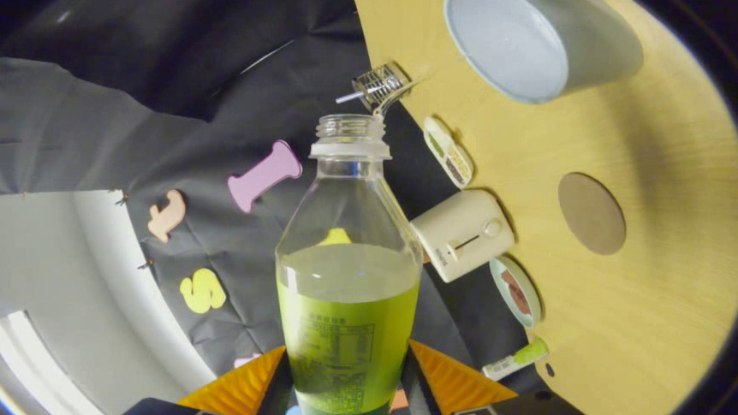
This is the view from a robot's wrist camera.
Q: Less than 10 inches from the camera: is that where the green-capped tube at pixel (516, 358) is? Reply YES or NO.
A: NO.
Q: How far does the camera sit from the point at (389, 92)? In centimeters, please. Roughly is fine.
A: Roughly 52 centimeters from the viewpoint.
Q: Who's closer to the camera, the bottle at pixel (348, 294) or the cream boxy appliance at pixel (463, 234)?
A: The bottle is the nearer one.
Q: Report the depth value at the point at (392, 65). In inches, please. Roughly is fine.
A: It's roughly 19 inches from the lens.
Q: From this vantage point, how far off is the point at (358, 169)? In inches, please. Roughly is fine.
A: Maybe 4 inches.
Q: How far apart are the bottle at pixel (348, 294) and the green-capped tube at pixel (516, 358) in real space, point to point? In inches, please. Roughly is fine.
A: About 26 inches.
